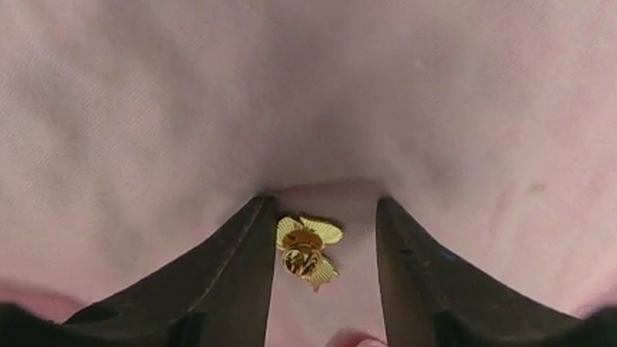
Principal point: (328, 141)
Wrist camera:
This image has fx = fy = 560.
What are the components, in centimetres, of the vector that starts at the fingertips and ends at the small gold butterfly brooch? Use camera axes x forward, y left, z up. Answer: (0.2, 0.5, -0.8)
